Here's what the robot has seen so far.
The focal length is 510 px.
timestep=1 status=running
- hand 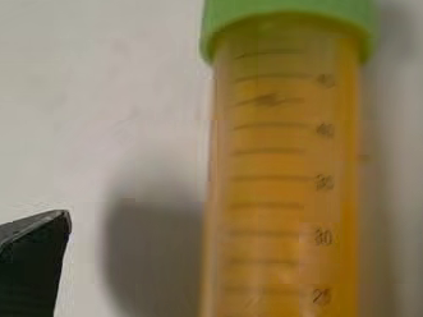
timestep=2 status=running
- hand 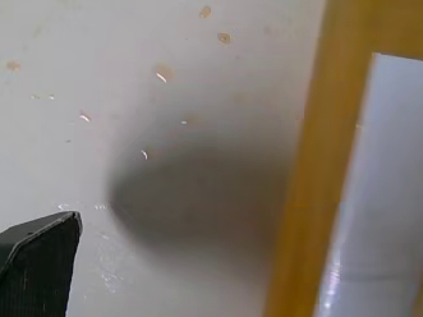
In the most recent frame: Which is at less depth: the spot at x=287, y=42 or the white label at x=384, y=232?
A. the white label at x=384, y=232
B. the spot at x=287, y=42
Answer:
A.
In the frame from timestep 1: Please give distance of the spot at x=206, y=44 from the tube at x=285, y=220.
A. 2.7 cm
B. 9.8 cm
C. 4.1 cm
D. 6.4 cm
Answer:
C.
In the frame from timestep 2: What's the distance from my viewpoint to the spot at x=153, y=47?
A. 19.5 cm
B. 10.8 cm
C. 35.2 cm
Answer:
B.
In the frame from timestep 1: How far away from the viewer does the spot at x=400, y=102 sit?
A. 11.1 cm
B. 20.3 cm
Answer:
A.
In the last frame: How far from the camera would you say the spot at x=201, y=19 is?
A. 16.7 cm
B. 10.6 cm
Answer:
B.
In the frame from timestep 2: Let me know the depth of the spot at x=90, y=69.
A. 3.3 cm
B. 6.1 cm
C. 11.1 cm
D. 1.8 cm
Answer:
C.
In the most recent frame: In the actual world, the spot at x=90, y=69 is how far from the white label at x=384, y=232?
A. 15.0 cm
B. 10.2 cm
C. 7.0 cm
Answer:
C.
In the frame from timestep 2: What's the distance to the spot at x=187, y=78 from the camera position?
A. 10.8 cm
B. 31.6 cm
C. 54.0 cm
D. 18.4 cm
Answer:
A.
